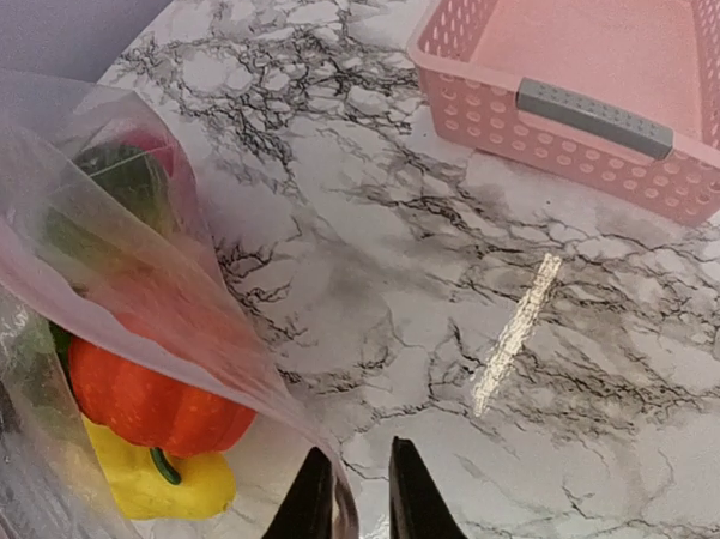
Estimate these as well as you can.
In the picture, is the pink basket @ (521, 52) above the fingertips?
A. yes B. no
A
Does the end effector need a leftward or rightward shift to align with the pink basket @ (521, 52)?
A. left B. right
B
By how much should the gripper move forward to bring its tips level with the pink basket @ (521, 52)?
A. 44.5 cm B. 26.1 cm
B
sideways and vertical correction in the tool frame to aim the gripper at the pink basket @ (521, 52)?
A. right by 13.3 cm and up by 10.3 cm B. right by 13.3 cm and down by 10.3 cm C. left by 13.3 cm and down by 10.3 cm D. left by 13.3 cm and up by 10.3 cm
A
